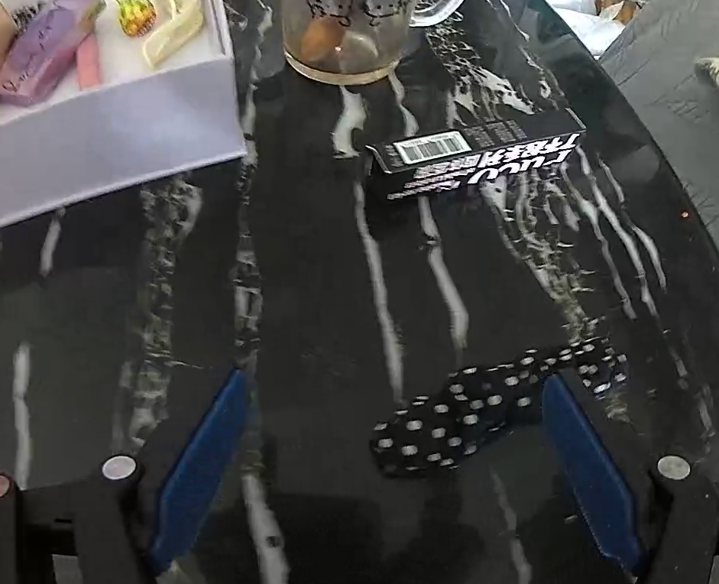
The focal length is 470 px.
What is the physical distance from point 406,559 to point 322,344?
0.09 meters

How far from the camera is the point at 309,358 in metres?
0.17

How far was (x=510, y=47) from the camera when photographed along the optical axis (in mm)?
292

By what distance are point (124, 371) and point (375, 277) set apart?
0.11m

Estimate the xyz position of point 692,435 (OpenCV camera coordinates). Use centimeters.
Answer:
(14.9, 7.0, 16.7)

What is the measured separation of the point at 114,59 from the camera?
9.63 inches

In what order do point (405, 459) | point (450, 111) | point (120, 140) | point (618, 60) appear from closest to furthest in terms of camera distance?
point (405, 459) → point (120, 140) → point (450, 111) → point (618, 60)

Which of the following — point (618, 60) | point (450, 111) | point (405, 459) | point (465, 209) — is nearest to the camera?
point (405, 459)

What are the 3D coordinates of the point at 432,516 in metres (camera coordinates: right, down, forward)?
(0.024, 0.079, 0.150)

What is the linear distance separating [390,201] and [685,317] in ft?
0.53

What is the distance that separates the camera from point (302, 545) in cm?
14.2

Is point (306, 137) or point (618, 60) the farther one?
point (618, 60)

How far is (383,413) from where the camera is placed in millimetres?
167

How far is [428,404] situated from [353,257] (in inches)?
2.83

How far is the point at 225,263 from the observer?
19.0 centimetres

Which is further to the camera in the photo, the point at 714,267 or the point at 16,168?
the point at 714,267

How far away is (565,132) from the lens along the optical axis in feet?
0.70

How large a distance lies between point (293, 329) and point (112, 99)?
4.72 inches

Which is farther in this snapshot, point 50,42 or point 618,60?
point 618,60

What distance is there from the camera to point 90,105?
0.520ft

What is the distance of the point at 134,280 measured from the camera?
18.2cm

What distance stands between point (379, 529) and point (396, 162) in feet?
0.47

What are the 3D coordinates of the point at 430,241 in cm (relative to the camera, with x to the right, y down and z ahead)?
(3.1, -2.2, 20.4)
